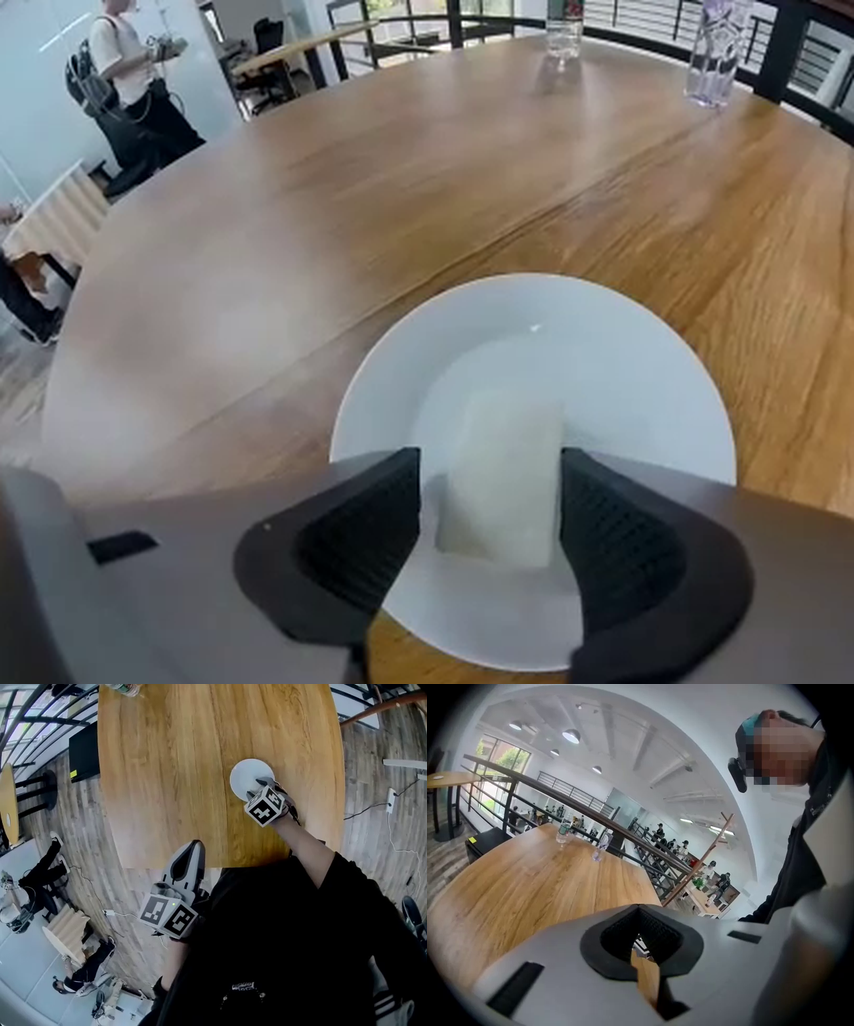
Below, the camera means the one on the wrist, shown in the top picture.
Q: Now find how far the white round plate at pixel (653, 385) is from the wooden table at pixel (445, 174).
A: Just about 20.1 centimetres.
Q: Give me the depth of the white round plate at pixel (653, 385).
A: About 10.6 centimetres.
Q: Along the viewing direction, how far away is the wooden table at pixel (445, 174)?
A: The wooden table at pixel (445, 174) sits about 22.2 centimetres away.
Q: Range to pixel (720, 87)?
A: 20.8 centimetres, roughly.
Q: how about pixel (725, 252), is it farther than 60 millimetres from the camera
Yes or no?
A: Yes
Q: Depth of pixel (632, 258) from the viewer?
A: Its depth is about 14.7 centimetres.
